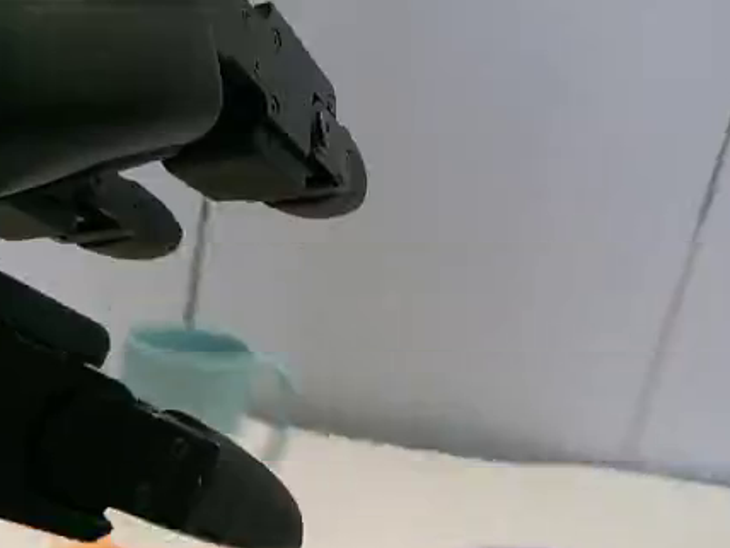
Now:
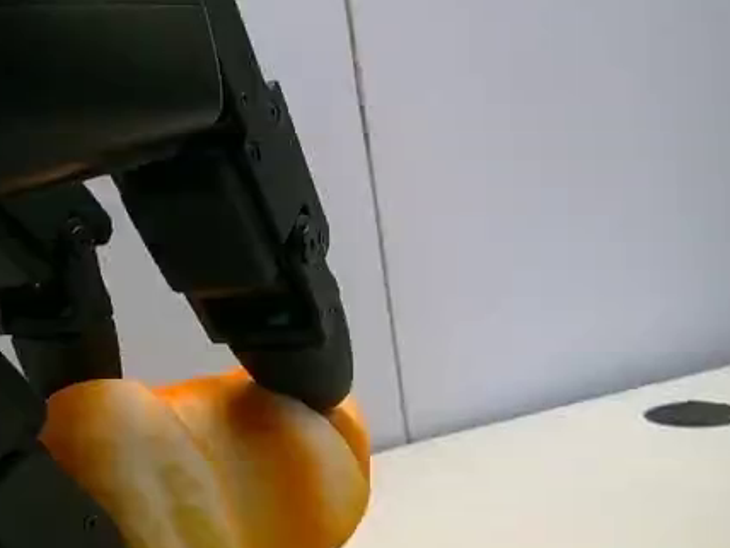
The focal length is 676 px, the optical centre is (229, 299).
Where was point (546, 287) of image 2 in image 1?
out of view
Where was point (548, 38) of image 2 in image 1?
out of view
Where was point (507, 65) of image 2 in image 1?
out of view
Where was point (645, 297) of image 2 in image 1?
out of view
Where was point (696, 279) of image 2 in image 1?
out of view
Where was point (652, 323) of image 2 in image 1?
out of view
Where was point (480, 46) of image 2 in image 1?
out of view
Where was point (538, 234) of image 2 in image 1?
out of view
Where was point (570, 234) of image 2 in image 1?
out of view
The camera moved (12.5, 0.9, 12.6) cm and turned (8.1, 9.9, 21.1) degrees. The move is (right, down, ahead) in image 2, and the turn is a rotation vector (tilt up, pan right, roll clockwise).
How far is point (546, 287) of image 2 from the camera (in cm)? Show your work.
Same point in image 1: out of view, so can't triangulate
Estimated depth ≈ 49.2 cm
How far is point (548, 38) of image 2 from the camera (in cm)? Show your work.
Same point in image 1: out of view, so can't triangulate
Estimated depth ≈ 48.1 cm
